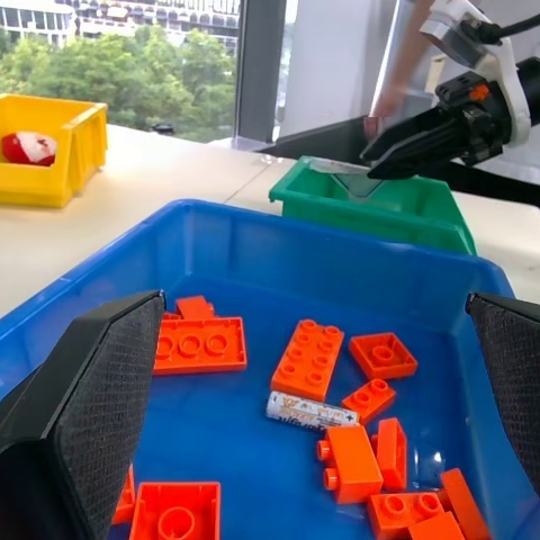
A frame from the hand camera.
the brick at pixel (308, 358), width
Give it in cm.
3.0cm
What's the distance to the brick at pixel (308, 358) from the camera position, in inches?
10.3in
